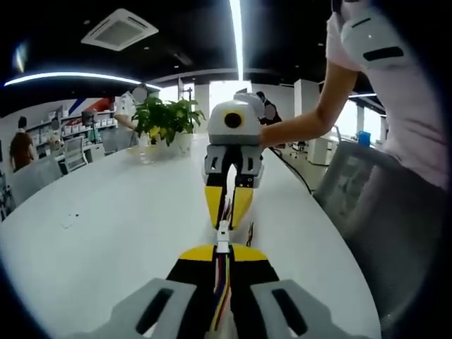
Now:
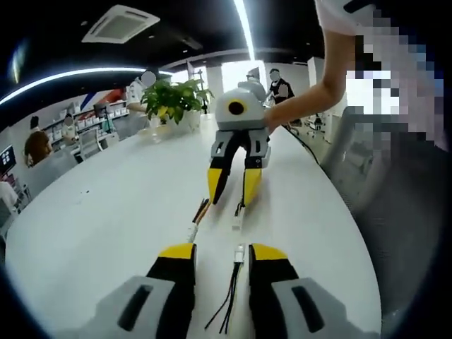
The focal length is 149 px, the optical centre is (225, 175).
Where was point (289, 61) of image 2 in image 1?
[276, 83]
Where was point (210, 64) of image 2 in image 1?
[198, 82]
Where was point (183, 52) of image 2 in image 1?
[174, 67]
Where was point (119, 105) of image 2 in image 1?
[106, 115]
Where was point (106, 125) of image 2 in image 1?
[92, 134]
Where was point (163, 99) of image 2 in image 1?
[155, 118]
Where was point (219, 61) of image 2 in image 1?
[208, 79]
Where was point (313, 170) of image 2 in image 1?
[305, 200]
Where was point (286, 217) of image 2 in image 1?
[288, 247]
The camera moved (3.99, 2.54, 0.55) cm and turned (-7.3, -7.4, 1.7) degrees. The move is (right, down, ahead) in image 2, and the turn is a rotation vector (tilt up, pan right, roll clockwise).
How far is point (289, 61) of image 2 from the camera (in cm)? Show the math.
Same point in image 1: (276, 83)
Lens distortion: too large to triangulate
Depth ≈ 377.3 cm
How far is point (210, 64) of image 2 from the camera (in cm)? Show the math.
Same point in image 1: (198, 82)
Lens distortion: too large to triangulate
Depth ≈ 429.9 cm
